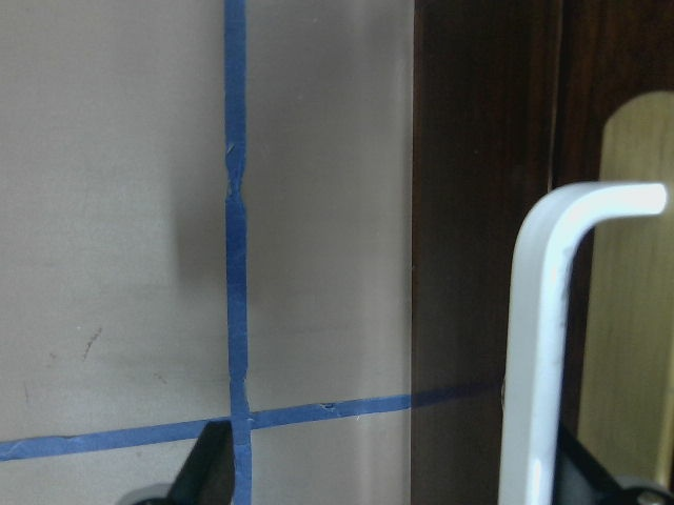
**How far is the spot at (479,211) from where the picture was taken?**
Somewhere near 8.0 inches.

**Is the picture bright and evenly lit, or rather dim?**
It's rather dim, with soft shadows falling across the pale surface.

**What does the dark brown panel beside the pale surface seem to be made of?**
Dark wood, or something wood-like

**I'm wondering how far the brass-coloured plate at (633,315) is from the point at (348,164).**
Roughly 6.4 inches.

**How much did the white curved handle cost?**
The photo gives no clue to the handle's price, so I can't tell.

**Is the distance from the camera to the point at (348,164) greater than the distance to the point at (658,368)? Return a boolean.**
true

